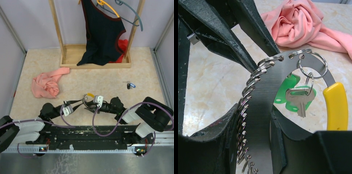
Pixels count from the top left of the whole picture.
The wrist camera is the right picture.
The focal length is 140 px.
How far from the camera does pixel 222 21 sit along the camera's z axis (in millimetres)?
106

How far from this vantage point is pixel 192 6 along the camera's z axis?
3.89 inches

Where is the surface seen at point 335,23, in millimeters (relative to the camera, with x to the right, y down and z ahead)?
(262, -238, 539)

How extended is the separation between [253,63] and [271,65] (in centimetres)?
1.5

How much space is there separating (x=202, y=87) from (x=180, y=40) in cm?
18.3

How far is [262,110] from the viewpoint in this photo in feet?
0.397

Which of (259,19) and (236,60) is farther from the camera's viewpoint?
(236,60)

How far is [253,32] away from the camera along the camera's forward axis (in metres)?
0.125

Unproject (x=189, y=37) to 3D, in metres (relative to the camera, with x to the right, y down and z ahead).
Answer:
(-0.082, -0.053, 0.149)

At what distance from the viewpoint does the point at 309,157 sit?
4.7cm

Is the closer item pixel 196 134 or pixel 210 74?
pixel 196 134

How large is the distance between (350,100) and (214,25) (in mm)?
314

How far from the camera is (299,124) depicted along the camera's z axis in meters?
0.257

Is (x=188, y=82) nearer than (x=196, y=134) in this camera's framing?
No

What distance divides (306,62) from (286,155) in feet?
0.258

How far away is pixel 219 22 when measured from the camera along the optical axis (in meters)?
0.105

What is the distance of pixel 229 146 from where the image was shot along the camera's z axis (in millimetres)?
81
